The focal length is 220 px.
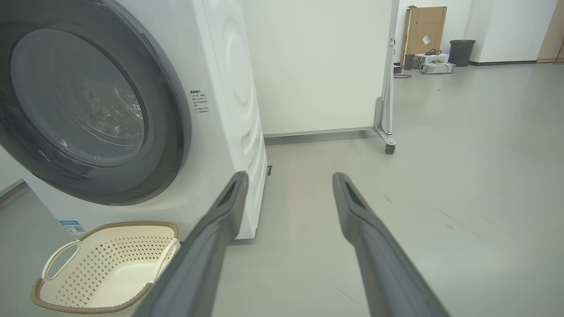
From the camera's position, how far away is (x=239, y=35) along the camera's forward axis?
603 mm

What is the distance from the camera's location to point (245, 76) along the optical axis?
646 mm

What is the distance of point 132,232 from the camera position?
0.565 metres

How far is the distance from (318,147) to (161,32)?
2.821 feet

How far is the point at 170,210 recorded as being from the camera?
562mm

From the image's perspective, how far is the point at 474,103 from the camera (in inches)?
55.54

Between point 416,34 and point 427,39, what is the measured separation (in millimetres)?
154

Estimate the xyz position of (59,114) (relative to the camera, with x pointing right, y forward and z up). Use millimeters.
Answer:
(-497, 471, 95)

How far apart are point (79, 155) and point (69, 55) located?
8.79 inches

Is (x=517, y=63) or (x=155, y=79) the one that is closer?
(x=155, y=79)

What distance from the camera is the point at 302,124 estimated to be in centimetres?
107.5

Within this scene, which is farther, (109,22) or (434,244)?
(434,244)

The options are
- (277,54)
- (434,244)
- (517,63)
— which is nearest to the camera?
(434,244)

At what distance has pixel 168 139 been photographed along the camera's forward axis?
423 millimetres

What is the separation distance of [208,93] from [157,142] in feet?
0.482

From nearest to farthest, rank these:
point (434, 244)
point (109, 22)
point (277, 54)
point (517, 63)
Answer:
1. point (109, 22)
2. point (434, 244)
3. point (277, 54)
4. point (517, 63)

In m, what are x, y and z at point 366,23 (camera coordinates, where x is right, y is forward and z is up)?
(0.345, 0.857, 0.536)

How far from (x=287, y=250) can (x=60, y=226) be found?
0.832m

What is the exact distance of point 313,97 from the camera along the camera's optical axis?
1.007 m

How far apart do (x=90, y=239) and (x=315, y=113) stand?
930 mm

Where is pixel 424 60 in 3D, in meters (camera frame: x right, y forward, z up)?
(1.608, 2.365, 1.075)

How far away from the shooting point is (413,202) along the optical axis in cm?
71.7

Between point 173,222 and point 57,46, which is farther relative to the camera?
point 173,222
